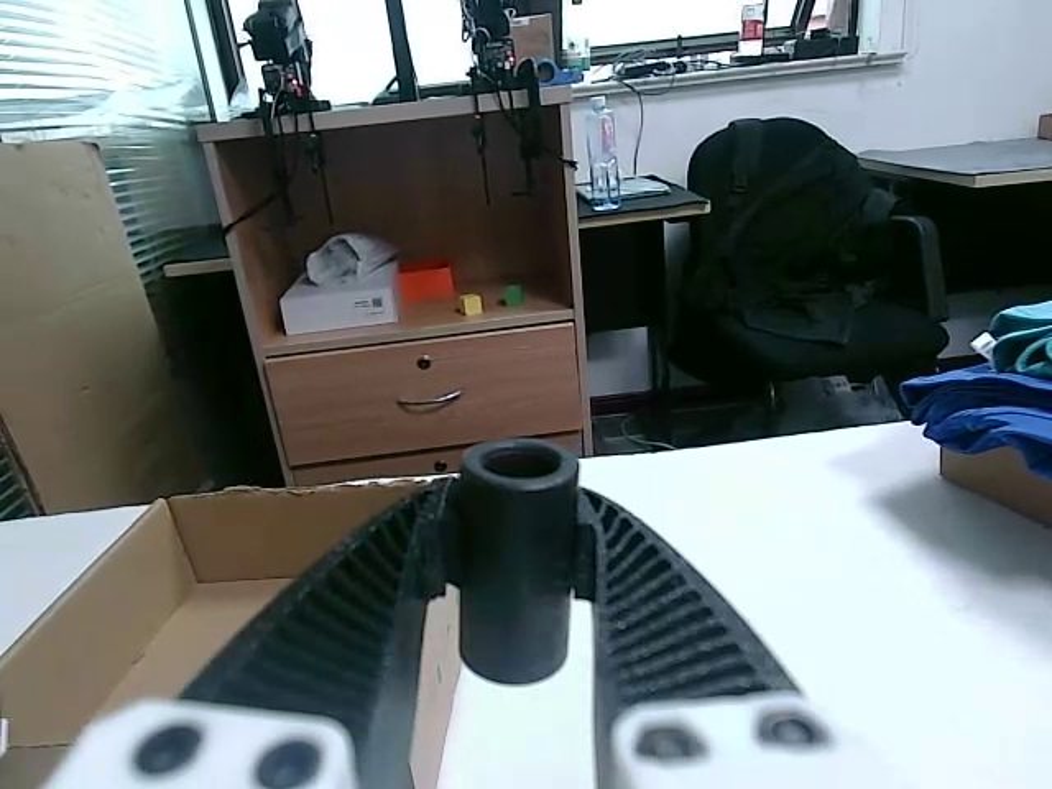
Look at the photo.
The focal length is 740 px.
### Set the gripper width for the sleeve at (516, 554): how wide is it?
About 2.0 centimeters.

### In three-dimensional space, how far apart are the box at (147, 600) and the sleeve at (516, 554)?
I'd say 26.6 centimeters.

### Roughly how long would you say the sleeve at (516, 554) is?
4.2 centimeters end to end.

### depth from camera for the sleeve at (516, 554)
It's about 12.3 centimeters away.

